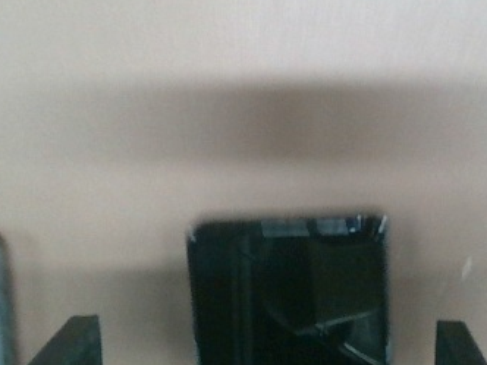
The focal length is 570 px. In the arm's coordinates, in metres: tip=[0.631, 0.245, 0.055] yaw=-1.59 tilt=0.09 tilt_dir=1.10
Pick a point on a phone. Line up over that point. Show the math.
Phone: pixel (286, 289)
Going straight down, the gripper lands at: (290, 279)
Offset right in the picture ~ -0.001 m
Offset up in the picture ~ -0.003 m
Picture right, in the arm's axes = (cos(yaw), sin(yaw)) = (cos(-1.59), sin(-1.59)) = (-0.019, -1.000)
Picture up, in the arm's axes = (-sin(yaw), cos(yaw)) = (1.000, -0.019)
Move = offset right * picture right + offset up * picture up = -0.001 * (-0.019, -1.000) + (-0.003) * (1.000, -0.019) = (-0.003, 0.001) m
Target = tip + move = (0.631, 0.245) + (-0.003, 0.001) = (0.628, 0.246) m
Length of the move = sqrt((-0.003)**2 + 0.001**2) = 0.003 m
Lined up already (within 0.02 m)? 0.003 < 0.02, so yes
